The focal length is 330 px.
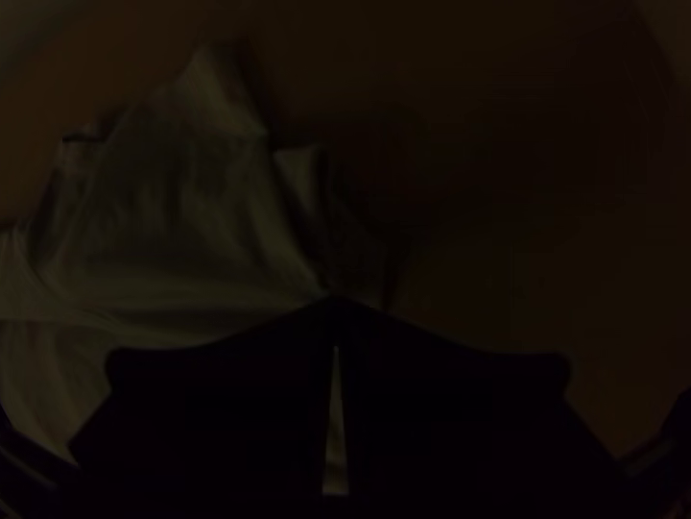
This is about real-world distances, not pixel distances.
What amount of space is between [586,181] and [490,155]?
0.199 feet

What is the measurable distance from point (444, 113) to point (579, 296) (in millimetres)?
118

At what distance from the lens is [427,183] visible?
14.8cm

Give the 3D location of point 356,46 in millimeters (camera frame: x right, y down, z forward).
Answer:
(7, -115, 153)

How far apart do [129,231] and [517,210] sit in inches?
7.23

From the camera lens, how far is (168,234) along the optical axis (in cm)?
12.6

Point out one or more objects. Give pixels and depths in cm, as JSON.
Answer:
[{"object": "cloth", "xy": [165, 249], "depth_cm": 12.5}]

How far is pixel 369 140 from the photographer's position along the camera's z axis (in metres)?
0.151

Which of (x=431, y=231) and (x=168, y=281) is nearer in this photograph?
(x=168, y=281)

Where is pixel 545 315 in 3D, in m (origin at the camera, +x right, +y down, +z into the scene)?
(0.099, 0.031, 0.141)

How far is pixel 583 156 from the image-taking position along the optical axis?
14.1 centimetres

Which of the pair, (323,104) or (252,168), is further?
(323,104)

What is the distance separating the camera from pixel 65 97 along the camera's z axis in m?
0.172

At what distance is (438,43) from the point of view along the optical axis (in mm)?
149

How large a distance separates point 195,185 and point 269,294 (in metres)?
0.056

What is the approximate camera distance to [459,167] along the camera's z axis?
0.147 metres

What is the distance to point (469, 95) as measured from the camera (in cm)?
14.7

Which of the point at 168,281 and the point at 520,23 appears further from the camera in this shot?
the point at 520,23
